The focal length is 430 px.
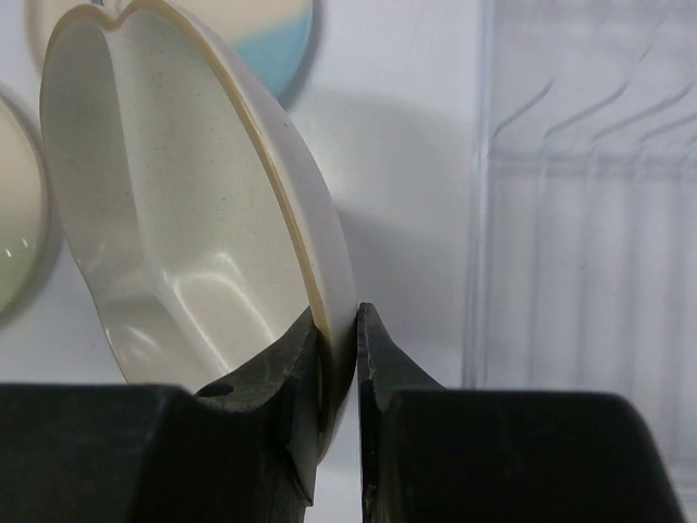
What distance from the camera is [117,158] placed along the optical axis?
19.9 cm

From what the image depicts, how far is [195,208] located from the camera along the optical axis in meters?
0.186

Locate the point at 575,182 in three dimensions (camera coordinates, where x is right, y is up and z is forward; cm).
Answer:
(14.9, 5.3, 29.1)

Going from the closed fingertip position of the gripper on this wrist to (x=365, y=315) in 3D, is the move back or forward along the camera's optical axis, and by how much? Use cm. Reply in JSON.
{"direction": "back", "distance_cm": 2.3}

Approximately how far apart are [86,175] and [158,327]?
84 millimetres

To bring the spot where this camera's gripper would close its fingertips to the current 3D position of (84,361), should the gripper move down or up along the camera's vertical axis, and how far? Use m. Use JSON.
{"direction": "down", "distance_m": 0.056}

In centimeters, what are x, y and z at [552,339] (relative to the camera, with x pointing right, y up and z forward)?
(13.3, -5.5, 29.0)

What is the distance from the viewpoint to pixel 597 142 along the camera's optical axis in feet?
0.954

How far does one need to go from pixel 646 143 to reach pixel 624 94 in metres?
0.037

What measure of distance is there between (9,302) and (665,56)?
49.8 cm

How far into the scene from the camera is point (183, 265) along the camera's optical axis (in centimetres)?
20.3

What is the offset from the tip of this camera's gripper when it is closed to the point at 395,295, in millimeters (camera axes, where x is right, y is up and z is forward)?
(32, -7, 148)

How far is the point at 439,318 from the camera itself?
11.63 inches

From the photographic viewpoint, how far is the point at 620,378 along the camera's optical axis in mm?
287

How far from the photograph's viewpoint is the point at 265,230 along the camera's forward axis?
16.9cm

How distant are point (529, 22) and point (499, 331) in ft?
0.706

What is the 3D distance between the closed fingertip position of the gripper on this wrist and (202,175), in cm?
8.4

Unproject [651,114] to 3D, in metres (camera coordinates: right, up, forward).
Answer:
(0.202, 0.099, 0.290)

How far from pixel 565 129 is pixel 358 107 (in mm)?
143

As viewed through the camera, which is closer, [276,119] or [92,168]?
[276,119]

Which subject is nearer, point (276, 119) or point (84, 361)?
point (276, 119)

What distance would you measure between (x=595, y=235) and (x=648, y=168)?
0.193ft

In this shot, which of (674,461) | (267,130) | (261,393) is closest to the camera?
(261,393)

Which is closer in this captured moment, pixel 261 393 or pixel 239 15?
pixel 261 393

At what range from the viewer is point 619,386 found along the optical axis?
0.287 metres

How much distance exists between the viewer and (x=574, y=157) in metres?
0.291

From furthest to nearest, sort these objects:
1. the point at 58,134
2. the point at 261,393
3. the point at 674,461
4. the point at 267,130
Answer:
the point at 674,461 → the point at 58,134 → the point at 267,130 → the point at 261,393
